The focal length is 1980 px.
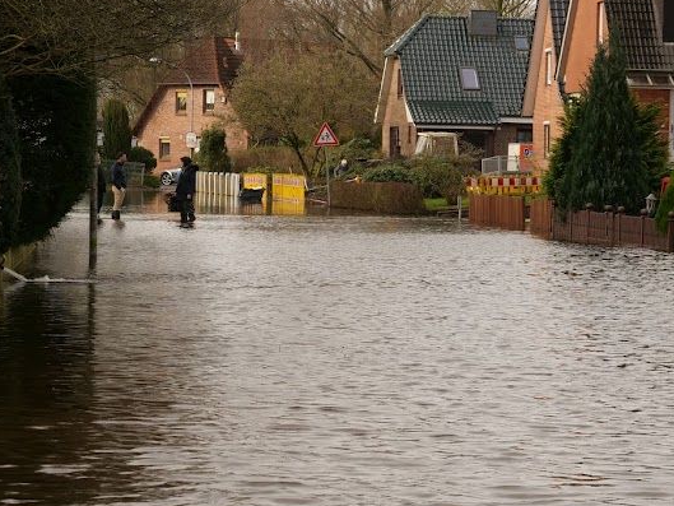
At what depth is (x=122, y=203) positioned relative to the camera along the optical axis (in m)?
73.1

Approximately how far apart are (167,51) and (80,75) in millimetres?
1242

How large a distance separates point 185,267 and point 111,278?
3462 mm

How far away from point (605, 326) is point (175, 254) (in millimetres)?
16847

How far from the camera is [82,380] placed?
15.3 metres

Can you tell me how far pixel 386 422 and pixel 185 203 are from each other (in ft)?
129

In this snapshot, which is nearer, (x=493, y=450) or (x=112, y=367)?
(x=493, y=450)

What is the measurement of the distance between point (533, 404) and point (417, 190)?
172ft

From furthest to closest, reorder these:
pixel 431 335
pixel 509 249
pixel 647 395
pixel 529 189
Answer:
pixel 529 189, pixel 509 249, pixel 431 335, pixel 647 395

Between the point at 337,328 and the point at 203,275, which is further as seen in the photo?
the point at 203,275

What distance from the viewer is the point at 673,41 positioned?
60.6 metres

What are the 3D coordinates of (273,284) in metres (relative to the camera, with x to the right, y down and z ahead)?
(-0.88, 0.44, 27.33)

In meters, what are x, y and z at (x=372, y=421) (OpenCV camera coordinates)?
(0.23, 1.08, 12.73)

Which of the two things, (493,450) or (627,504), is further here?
(493,450)

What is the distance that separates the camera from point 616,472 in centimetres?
1065

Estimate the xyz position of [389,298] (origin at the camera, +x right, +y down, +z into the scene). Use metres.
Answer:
(0.65, 0.57, 24.63)

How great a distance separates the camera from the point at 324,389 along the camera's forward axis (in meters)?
14.6

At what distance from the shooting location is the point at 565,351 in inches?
699

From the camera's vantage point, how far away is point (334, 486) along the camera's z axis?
10.1 meters

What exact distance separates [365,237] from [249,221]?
11.5 metres

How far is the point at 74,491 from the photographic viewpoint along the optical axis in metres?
9.99

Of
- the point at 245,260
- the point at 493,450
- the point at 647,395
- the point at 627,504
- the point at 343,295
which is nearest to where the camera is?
the point at 627,504

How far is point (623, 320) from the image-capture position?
2131 centimetres
